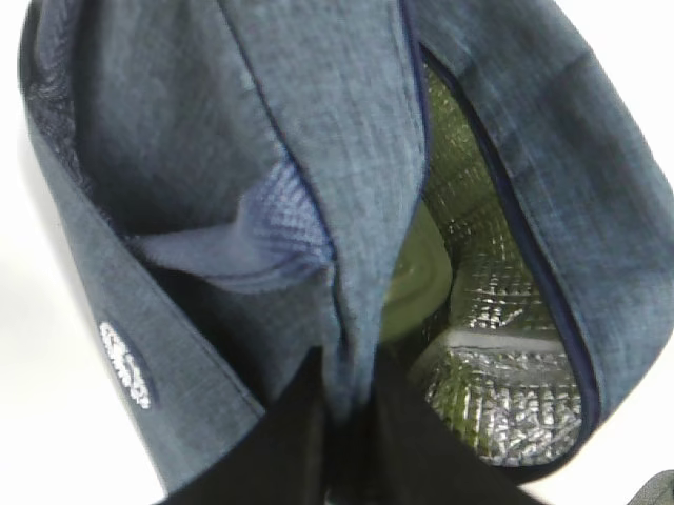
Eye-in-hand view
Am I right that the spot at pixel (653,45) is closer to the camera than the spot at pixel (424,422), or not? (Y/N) N.
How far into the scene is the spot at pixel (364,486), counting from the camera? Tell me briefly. 0.092m.
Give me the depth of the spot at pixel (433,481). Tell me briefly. Close to 0.067m.
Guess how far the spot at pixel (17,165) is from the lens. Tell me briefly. Maybe 0.291m.
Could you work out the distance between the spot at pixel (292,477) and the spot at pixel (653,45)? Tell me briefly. That's roughly 0.621m.
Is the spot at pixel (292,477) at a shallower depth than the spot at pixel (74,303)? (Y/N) Y.
